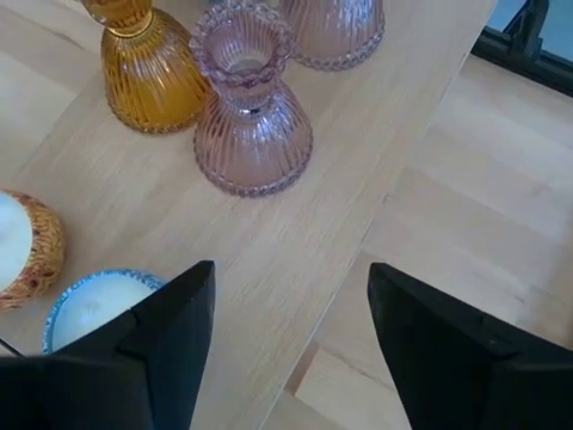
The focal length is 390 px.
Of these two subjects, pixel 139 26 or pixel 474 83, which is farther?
pixel 474 83

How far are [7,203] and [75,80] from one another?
0.882ft

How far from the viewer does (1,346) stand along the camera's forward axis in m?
0.195

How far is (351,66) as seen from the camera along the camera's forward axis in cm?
24.2

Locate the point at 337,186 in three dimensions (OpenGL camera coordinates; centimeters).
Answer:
(2.8, 1.6, -22.3)

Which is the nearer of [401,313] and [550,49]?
[401,313]

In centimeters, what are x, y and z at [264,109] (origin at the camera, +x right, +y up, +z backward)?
(-1.0, 4.8, -17.5)

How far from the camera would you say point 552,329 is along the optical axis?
0.352 meters

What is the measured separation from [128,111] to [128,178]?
0.039m

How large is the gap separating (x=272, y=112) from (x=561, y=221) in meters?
0.329

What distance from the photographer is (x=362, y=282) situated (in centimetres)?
35.6

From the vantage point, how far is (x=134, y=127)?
226 millimetres

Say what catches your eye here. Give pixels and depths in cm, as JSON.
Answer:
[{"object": "amber holder", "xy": [145, 66], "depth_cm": 19.7}]

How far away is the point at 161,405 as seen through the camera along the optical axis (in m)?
0.063

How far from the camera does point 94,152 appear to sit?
8.81 inches

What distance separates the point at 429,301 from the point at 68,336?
0.523 feet

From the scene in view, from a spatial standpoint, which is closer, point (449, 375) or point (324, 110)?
point (449, 375)

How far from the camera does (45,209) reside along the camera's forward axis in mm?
191
